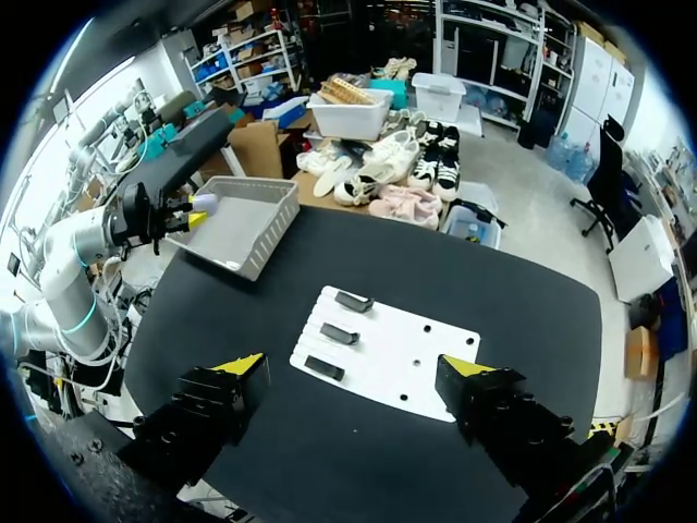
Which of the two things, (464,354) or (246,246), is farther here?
(246,246)

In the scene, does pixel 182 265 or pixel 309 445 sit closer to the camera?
pixel 309 445

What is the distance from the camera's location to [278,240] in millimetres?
499

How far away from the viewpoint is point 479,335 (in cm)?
35.5

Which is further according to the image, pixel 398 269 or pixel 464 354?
pixel 398 269

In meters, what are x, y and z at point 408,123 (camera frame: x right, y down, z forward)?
(0.296, -0.799, 1.012)

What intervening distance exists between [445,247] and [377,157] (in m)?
0.61

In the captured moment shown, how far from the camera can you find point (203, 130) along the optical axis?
0.89 meters

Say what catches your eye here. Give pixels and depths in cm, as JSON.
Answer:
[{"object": "board", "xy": [381, 349], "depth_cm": 36.1}]

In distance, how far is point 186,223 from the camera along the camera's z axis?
1.007 ft

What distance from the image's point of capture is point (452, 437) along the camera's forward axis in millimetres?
279

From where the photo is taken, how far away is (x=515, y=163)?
1698 millimetres

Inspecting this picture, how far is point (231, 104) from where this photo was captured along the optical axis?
2344 millimetres

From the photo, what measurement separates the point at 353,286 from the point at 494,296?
0.916 ft

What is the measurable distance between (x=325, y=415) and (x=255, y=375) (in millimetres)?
314

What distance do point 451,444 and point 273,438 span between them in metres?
0.30

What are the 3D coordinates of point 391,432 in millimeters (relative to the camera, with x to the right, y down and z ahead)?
(61, 253, 300)

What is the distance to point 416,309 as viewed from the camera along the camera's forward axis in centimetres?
39.4
